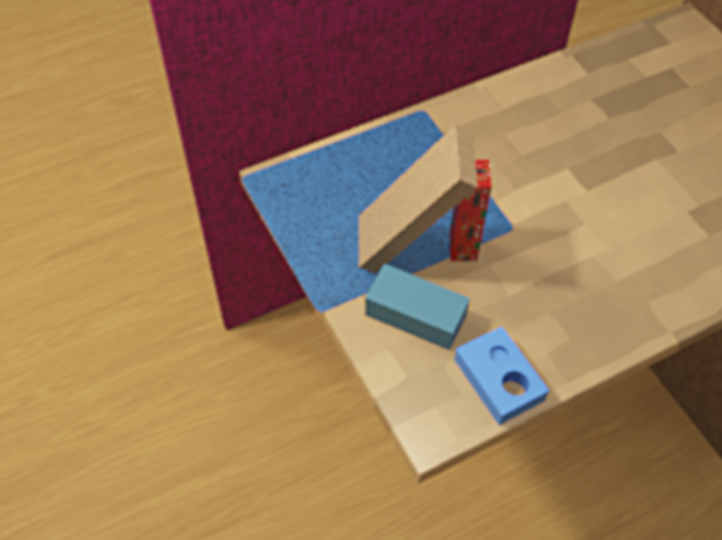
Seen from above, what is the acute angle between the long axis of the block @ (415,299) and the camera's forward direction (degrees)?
Approx. 65 degrees.
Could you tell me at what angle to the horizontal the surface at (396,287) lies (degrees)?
Approx. 0 degrees.
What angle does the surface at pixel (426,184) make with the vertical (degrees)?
Approx. 33 degrees.
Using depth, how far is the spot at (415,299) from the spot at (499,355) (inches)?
Approx. 5 inches.
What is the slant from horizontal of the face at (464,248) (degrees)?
Approx. 90 degrees.
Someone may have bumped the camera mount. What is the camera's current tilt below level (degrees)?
Approx. 55 degrees.
